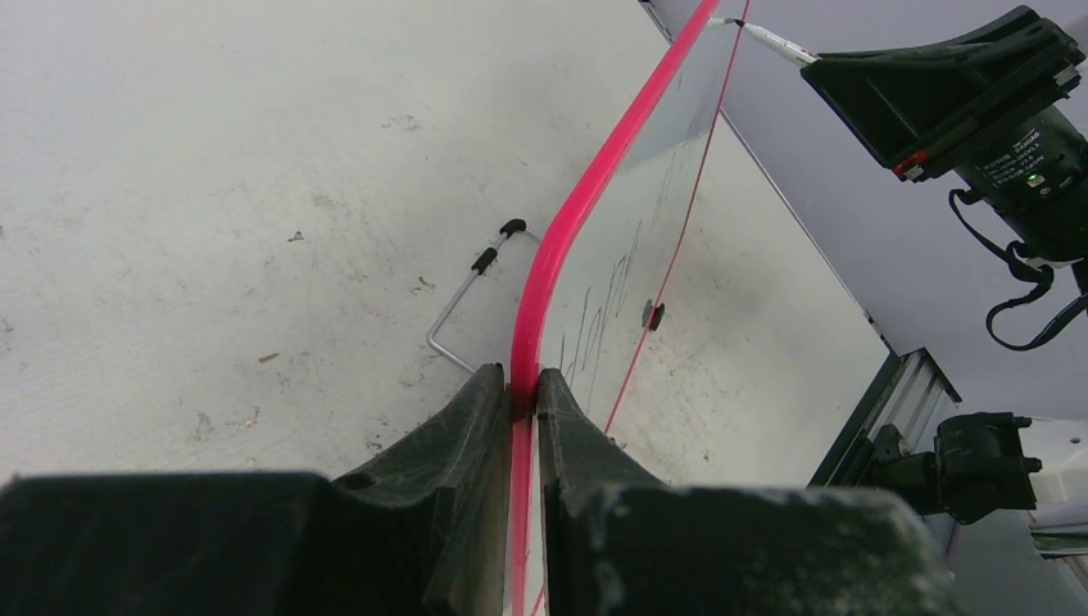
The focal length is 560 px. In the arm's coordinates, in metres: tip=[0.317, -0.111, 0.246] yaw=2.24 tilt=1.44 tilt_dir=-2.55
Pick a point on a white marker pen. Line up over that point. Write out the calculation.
White marker pen: pixel (787, 48)
Spot straight below the gripper: (326, 516)
Offset right in the picture: about 0.184 m
Offset up in the picture: about 0.274 m
Picture right, in the arm's axes = (cos(yaw), sin(yaw)) = (cos(2.24), sin(2.24)) = (-0.620, 0.784)
Picture up, in the arm's axes = (-sin(yaw), cos(yaw)) = (-0.784, -0.620)
Move = offset right * picture right + offset up * picture up = 0.184 * (-0.620, 0.784) + 0.274 * (-0.784, -0.620) = (-0.329, -0.026) m
Goal = tip + move = (0.317, -0.111) + (-0.329, -0.026) = (-0.012, -0.137) m
Length of the move = sqrt((-0.329)^2 + (-0.026)^2) = 0.330 m
Lined up before the move (within 0.02 m)? 0.330 >= 0.02, so no
